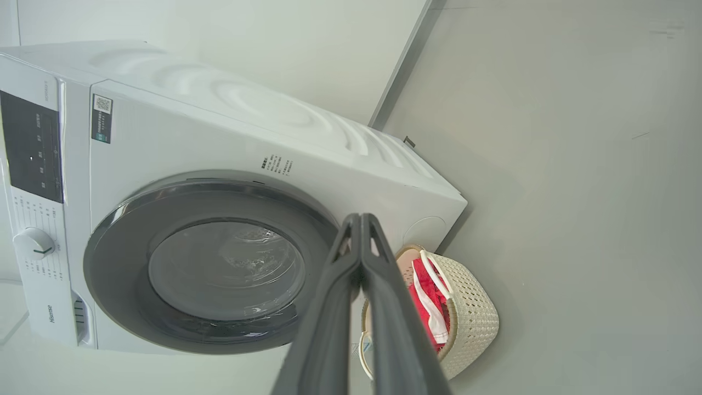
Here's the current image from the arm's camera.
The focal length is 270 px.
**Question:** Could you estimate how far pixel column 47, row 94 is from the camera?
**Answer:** About 11.0 in from the camera.

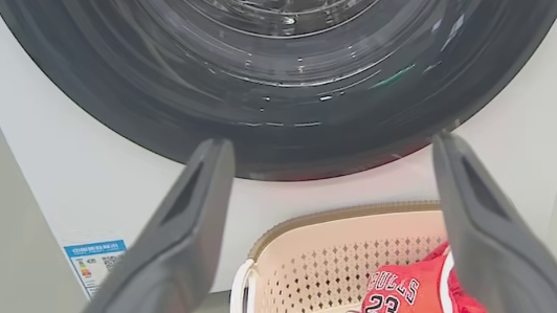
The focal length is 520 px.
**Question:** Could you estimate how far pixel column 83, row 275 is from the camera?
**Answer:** About 24.8 in from the camera.

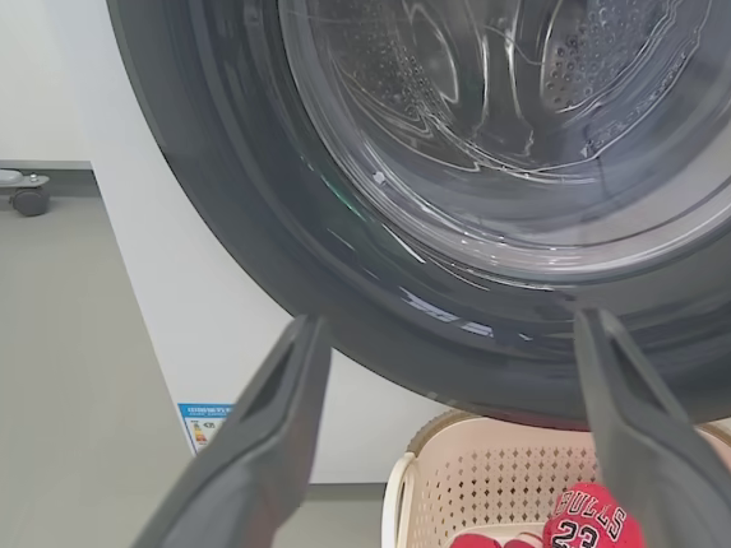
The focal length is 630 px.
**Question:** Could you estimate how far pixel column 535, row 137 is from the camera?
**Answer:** About 17.0 in from the camera.

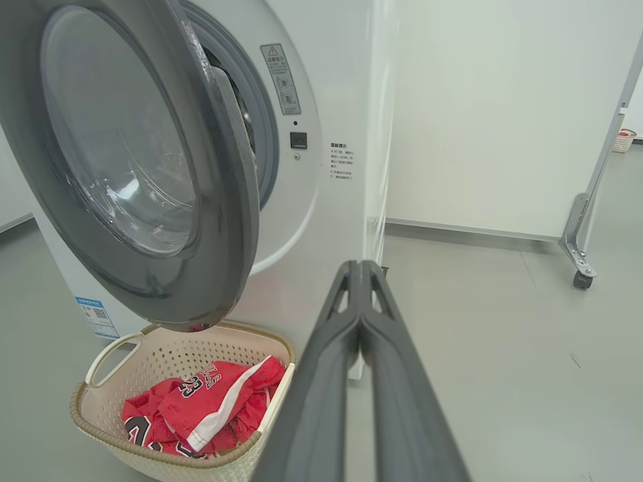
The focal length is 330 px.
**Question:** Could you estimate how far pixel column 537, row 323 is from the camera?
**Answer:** About 29.7 in from the camera.

